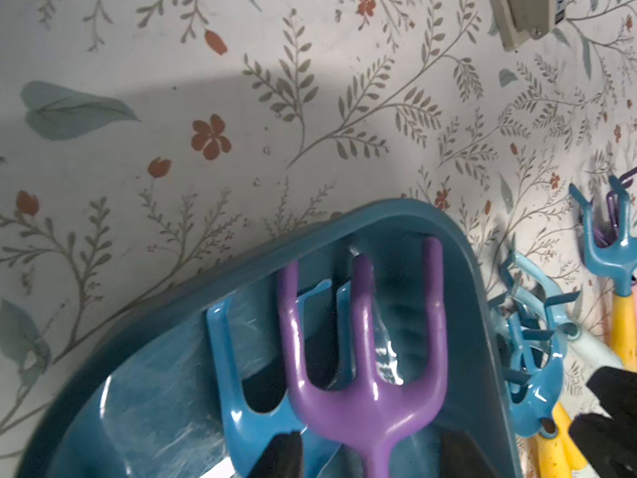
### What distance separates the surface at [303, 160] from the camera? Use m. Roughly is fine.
0.18

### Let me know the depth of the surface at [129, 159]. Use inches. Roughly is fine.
6

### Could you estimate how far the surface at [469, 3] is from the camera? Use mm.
231

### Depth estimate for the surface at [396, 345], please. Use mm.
207

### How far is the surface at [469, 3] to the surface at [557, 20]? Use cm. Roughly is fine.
6

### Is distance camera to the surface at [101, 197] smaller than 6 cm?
no

